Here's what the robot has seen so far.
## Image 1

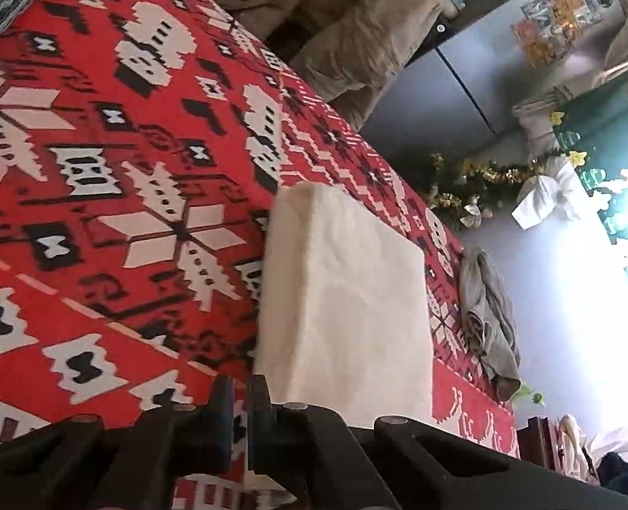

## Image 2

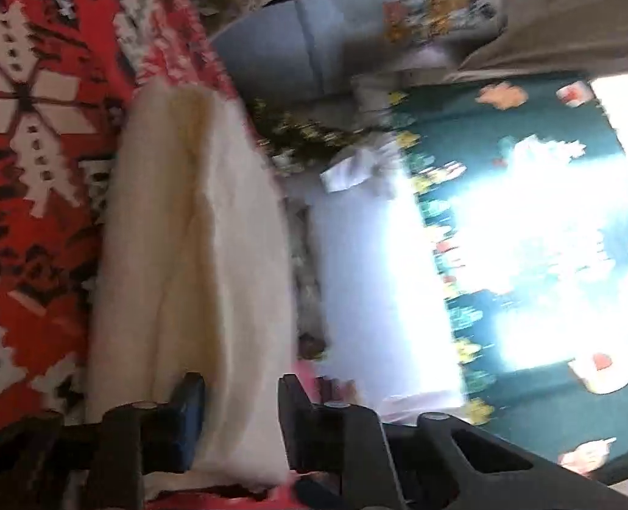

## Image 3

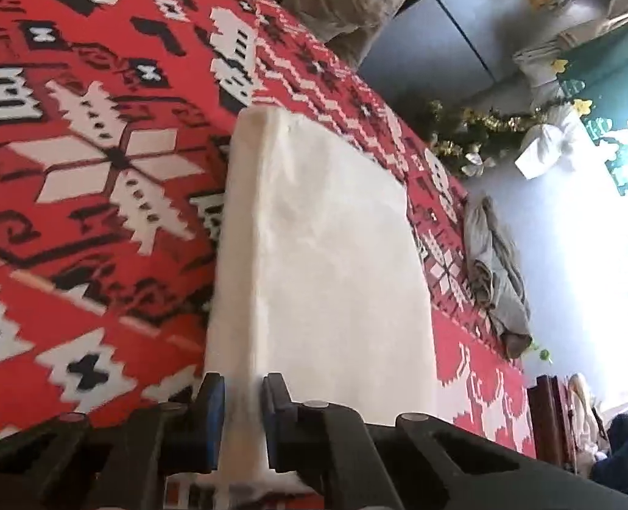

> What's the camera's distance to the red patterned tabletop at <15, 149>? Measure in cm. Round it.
Around 15 cm.
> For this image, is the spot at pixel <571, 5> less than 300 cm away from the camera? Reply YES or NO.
YES.
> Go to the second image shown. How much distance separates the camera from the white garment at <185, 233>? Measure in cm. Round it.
Around 19 cm.
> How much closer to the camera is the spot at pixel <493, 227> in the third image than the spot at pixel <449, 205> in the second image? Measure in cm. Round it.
78 cm.
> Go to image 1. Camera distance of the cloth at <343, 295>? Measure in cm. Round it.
Around 27 cm.
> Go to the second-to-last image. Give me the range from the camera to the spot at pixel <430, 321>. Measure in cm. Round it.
Around 132 cm.
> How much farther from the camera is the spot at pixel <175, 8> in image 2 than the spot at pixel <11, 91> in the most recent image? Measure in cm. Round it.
23 cm.
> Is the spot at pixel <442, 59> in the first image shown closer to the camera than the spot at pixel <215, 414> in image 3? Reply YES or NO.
NO.
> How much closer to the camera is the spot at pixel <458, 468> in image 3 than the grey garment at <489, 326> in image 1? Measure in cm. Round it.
54 cm.
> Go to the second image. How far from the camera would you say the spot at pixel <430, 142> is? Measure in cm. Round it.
Around 151 cm.
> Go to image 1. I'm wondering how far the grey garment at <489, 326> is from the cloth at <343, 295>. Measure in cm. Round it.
Around 42 cm.
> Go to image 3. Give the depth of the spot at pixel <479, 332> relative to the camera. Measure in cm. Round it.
Around 50 cm.
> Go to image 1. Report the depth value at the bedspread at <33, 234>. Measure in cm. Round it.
Around 17 cm.
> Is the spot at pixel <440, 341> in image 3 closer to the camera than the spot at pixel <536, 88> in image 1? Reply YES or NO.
YES.
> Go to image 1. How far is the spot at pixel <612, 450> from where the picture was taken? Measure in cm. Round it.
Around 89 cm.
